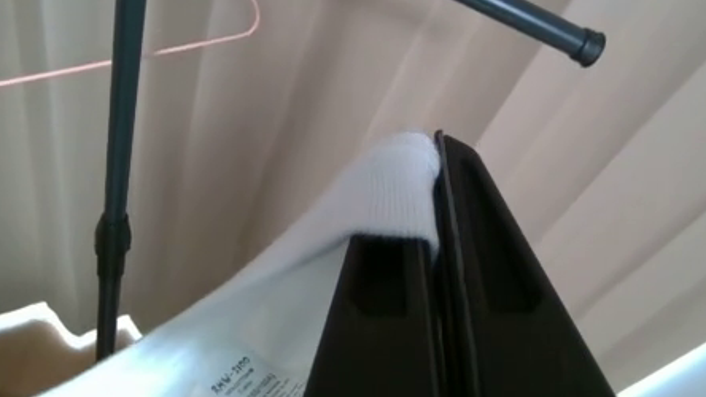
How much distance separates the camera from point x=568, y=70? About 0.621 metres from the camera.
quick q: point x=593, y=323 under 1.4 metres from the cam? Yes
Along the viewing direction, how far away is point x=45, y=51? That's 0.715 metres.
